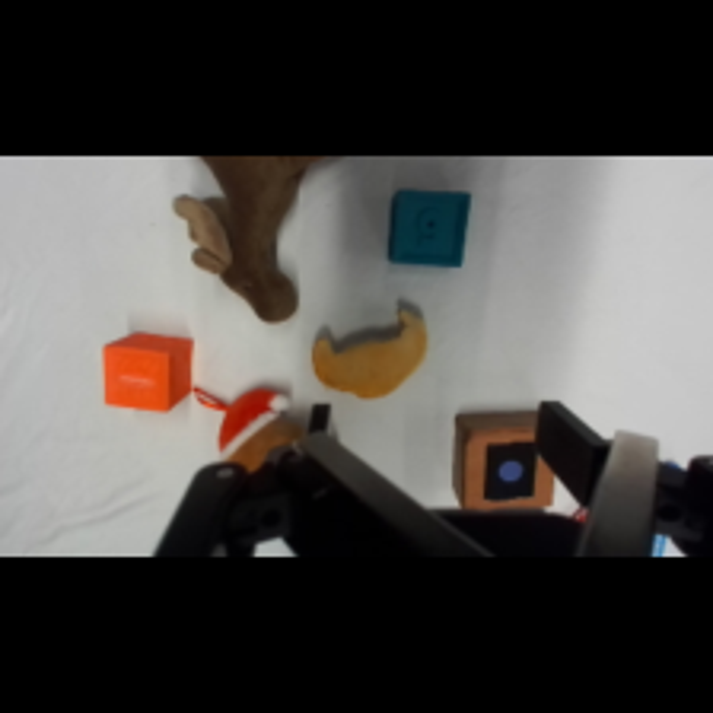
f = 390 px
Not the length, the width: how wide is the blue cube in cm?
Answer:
Approx. 6.0 cm
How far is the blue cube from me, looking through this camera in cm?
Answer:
Approx. 30.4 cm
